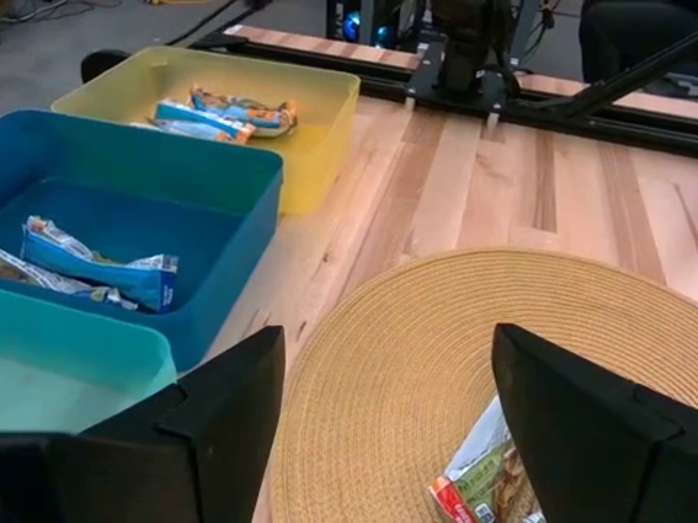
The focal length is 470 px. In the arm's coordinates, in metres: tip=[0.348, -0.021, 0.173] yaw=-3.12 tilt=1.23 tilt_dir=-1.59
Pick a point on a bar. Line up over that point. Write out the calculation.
Bar: at (477, 480)
Spot straight below the gripper: below the image
Offset right in the image ≈ 0.071 m
Offset up in the image ≈ 0.044 m
Image right, in the arm's axes = (cos(yaw), sin(yaw)) = (cos(-3.12), sin(-3.12)) = (-1.000, -0.022)
Image up, in the arm's axes = (-sin(yaw), cos(yaw)) = (0.022, -1.000)
Move = offset right × image right + offset up × image up = 0.071 × (-1.000, -0.022) + 0.044 × (0.022, -1.000) = (-0.070, -0.046) m
New position = tip + move = (0.348, -0.021) + (-0.070, -0.046) = (0.278, -0.067) m
Length of the move = √((-0.070)² + (-0.046)²) = 0.084 m
Lined up already (within 0.02 m)? 0.084 ≥ 0.02, so no
